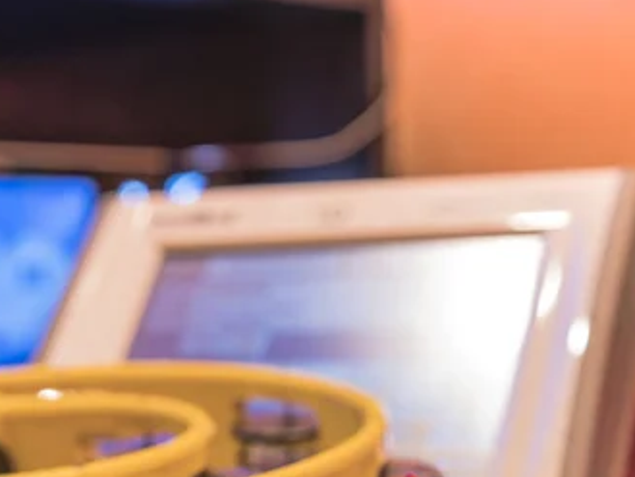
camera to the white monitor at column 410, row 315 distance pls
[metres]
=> Depth: 0.804 m.
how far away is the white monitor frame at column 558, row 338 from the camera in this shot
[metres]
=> It's roughly 0.736 m from the lens.
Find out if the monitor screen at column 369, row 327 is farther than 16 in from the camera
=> Yes
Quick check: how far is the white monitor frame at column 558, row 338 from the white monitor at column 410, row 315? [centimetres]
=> Roughly 8.4 cm.
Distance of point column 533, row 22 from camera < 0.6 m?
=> No
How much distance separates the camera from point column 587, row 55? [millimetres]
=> Approximately 1153 mm.
